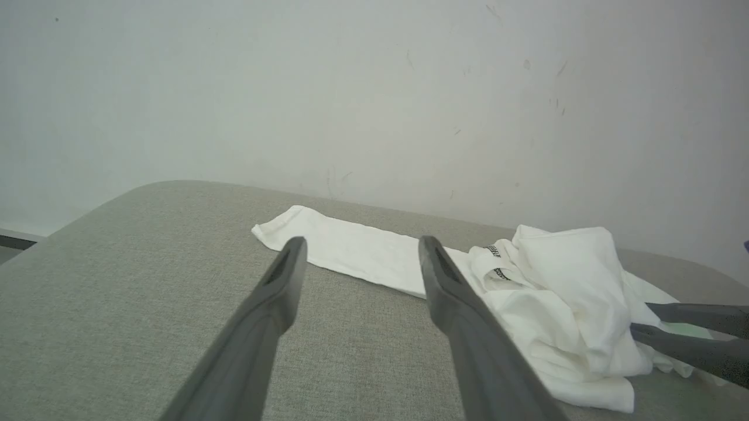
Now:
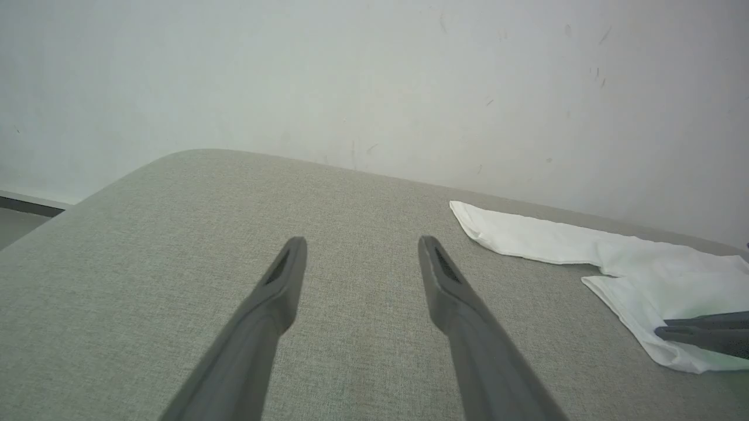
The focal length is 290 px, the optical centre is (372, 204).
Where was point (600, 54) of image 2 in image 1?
[559, 86]
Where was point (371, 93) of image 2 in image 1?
[344, 124]
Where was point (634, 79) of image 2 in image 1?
[592, 109]
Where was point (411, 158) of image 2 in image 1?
[385, 185]
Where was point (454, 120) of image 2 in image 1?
[426, 148]
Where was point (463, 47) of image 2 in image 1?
[431, 81]
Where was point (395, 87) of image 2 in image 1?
[368, 118]
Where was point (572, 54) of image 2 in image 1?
[533, 86]
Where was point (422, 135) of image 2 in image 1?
[395, 163]
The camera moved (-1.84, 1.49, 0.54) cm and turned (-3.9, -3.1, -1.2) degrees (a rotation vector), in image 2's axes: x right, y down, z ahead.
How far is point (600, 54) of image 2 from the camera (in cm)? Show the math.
Match in image 1: (559, 86)
Lens distortion: too large to triangulate
Estimated depth ~ 45.8 cm
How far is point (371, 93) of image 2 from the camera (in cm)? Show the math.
Match in image 1: (344, 124)
Lens distortion: small
Without the rotation = (344, 124) rotated by (3.9, 3.1, 1.2) degrees = (361, 102)
Parallax in x = 361 - 371 = -10 px
Pixels from centre = 361 - 372 = -11 px
Depth = (focal length * move right - pixels from centre * move ahead) / parallax = (290 * (-1.84) - (-11) * 0.54) / (-10) = (-533.6 - (-5.94)) / (-10) = -527.66 / (-10) = 52.8 cm
